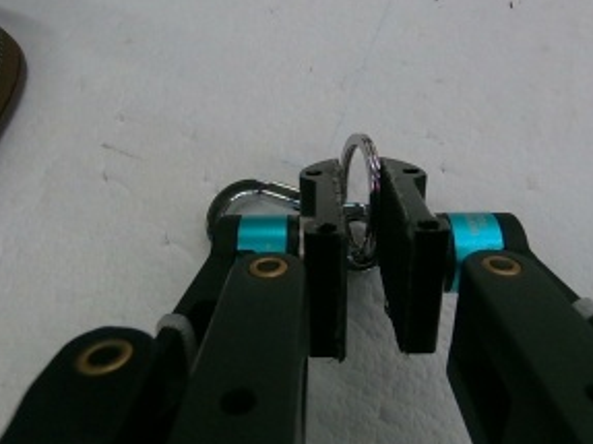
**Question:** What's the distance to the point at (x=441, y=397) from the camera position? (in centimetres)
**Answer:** 10.0 centimetres

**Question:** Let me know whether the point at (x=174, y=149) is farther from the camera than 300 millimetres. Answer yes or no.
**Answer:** no

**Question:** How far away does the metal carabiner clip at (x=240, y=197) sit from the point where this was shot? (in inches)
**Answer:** 4.9 inches

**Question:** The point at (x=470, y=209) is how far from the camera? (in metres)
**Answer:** 0.120 metres

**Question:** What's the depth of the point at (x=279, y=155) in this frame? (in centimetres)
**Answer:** 13.2 centimetres

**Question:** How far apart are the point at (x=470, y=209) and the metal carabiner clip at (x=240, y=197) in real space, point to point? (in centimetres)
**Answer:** 6.3 centimetres

